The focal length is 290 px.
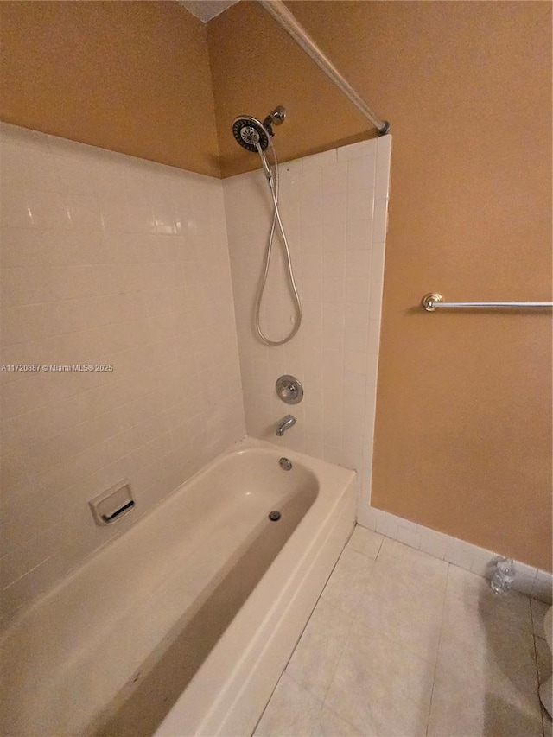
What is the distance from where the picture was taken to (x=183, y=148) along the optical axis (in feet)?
3.83

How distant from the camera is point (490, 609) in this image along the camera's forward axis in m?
1.12

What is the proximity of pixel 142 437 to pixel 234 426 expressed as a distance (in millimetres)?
565

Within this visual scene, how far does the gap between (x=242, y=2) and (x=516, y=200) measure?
1.20 m

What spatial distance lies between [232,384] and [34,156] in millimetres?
1125

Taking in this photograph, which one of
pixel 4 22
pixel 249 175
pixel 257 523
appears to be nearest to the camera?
pixel 4 22

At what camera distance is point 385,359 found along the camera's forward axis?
117cm

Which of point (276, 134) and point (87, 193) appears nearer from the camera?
point (87, 193)

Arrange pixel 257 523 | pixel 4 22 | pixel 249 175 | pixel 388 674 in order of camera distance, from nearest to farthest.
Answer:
pixel 4 22, pixel 388 674, pixel 249 175, pixel 257 523

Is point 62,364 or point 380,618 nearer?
point 62,364

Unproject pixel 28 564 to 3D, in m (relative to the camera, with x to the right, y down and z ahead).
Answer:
(-0.78, 0.62, 0.92)

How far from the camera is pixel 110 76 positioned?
0.92 metres

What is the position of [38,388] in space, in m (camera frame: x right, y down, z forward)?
(-0.72, 0.06, 0.87)

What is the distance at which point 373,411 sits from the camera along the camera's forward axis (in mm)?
1270

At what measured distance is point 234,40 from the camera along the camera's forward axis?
112 cm

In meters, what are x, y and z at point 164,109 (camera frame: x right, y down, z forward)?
(-0.42, -0.97, 1.08)

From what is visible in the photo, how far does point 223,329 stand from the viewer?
148 centimetres

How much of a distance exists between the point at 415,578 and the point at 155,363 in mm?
1427

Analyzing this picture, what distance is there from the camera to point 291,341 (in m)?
1.38

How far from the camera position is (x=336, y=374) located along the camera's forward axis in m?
1.31

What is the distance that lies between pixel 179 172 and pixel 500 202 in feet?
3.73

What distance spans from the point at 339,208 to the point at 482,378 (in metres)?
0.80
